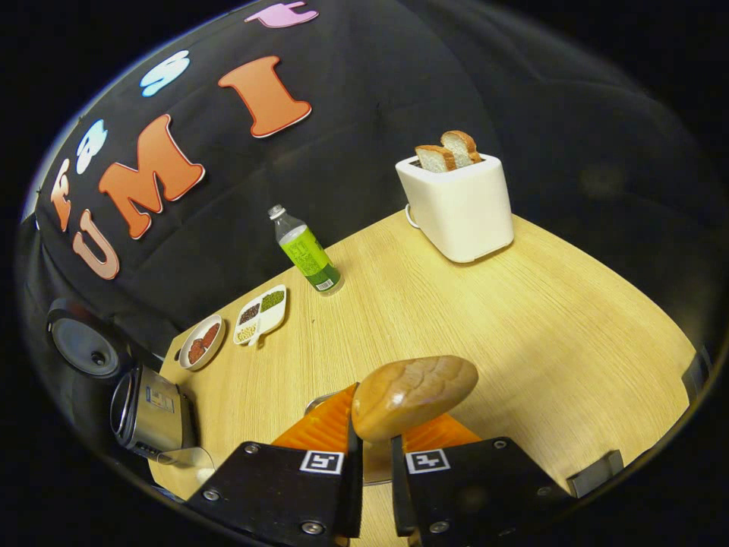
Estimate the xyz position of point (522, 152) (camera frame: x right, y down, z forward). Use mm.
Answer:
(449, -400, 500)

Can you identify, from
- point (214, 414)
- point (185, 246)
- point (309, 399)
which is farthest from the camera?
point (185, 246)

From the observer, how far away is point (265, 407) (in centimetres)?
29.5

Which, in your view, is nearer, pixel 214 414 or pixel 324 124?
pixel 214 414

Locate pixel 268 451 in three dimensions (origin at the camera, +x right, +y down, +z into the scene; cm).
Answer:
(-3.8, 7.6, 6.2)

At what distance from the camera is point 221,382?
38.8cm

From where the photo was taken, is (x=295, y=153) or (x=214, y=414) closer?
(x=214, y=414)

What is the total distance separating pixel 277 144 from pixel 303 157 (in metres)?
0.080

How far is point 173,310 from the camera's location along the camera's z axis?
0.672 m

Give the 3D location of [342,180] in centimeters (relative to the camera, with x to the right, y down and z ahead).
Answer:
(-5.7, -27.3, 58.4)

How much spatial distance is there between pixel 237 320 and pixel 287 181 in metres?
0.413

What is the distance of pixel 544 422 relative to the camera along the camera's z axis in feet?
0.426

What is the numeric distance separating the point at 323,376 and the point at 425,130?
0.677m

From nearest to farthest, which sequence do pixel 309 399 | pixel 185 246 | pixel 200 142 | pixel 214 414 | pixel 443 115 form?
1. pixel 309 399
2. pixel 214 414
3. pixel 200 142
4. pixel 443 115
5. pixel 185 246

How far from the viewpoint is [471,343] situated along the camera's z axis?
0.807 ft

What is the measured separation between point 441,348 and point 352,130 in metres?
0.578

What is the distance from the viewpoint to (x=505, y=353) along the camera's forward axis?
0.701 feet

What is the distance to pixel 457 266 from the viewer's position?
362 millimetres

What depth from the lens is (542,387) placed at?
160 mm

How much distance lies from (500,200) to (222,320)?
0.672 metres

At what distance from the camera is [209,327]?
58.7cm

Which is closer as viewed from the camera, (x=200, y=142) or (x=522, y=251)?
(x=522, y=251)

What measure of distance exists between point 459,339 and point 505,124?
680 millimetres
